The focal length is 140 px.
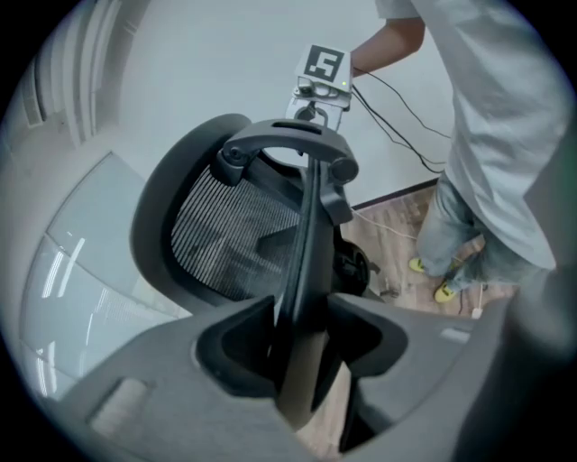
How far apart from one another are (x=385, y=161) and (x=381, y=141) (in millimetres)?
169

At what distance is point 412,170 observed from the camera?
2.775 feet

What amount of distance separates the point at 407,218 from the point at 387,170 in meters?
0.417

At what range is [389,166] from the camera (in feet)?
2.887

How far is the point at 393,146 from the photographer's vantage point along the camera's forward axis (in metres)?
0.763

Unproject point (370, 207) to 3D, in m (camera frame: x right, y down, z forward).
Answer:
(0.708, -0.204, 1.143)

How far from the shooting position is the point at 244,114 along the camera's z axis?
0.725 meters

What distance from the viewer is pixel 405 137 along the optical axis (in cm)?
69.0

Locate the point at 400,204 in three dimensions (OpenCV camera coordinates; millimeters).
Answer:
(905, -219, 969)

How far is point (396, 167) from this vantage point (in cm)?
87.1

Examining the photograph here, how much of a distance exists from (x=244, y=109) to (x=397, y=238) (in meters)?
1.409

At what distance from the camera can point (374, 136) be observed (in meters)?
0.747

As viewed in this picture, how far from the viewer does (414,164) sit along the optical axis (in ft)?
2.661

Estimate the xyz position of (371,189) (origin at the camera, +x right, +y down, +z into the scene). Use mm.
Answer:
(679, -349, 1063)

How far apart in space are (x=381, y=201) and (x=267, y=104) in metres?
1.181

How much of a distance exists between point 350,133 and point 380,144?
0.246 m

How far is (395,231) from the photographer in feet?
2.985
